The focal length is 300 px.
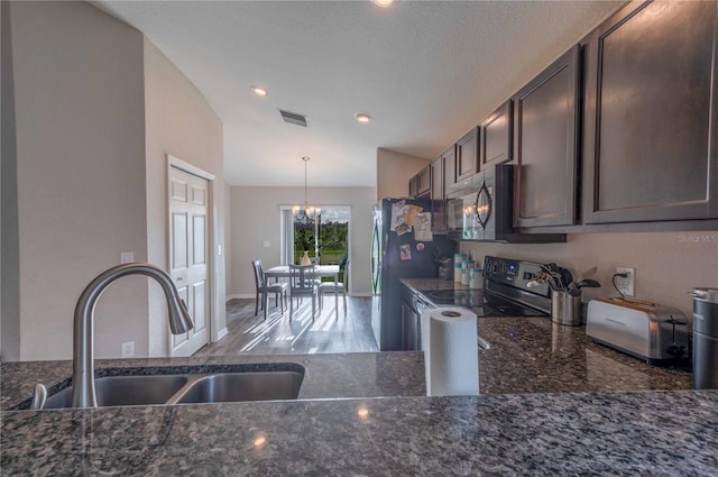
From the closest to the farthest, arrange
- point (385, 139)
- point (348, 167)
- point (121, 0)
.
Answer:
point (121, 0)
point (385, 139)
point (348, 167)

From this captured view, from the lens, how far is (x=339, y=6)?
1680mm

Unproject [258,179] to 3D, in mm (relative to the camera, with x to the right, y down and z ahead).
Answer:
(-1990, -1178, 5930)

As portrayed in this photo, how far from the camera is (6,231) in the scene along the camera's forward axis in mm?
2025

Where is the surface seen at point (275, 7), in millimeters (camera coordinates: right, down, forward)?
(-505, -1395, 1807)

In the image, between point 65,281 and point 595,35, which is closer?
point 595,35

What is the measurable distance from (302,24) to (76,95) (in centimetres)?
177

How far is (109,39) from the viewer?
229 centimetres

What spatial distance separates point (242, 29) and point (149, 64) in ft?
3.21

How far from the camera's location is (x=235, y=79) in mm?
2832

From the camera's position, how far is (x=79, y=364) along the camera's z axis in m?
0.66

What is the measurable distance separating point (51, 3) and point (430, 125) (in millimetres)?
3028

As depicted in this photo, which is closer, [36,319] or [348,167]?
[36,319]

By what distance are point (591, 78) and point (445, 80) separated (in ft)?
4.03

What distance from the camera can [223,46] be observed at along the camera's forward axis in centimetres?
234

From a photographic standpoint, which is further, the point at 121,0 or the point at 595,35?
the point at 121,0

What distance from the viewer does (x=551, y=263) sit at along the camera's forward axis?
1.69 metres

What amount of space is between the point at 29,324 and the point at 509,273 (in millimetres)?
3316

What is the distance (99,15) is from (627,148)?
337cm

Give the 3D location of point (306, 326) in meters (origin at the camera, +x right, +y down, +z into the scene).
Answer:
(-0.74, 1.23, 4.22)

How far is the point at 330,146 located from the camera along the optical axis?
434 cm

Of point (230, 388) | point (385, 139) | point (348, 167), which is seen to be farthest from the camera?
point (348, 167)

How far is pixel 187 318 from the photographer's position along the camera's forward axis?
2.39 feet
